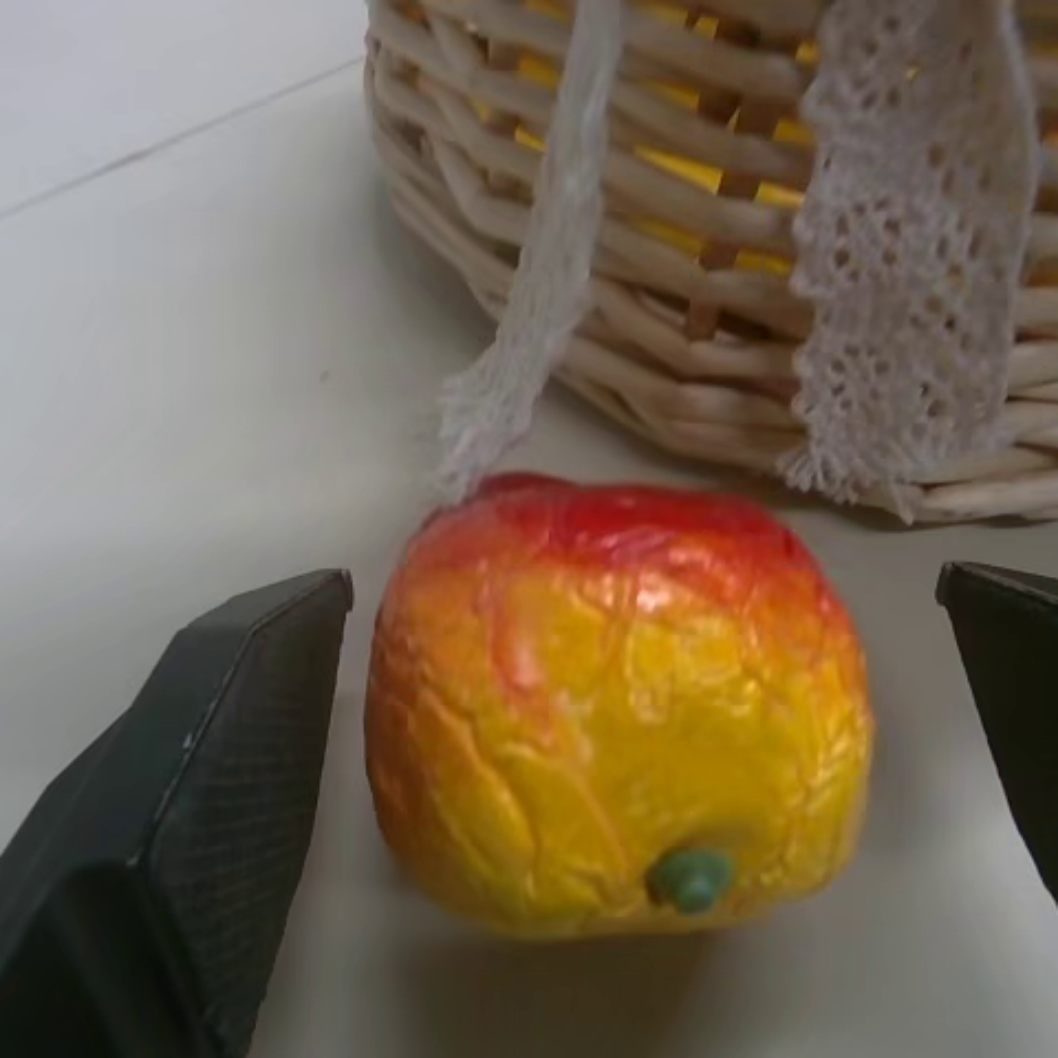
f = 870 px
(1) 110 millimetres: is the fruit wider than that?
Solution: nope
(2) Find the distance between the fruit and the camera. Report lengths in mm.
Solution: approx. 73 millimetres
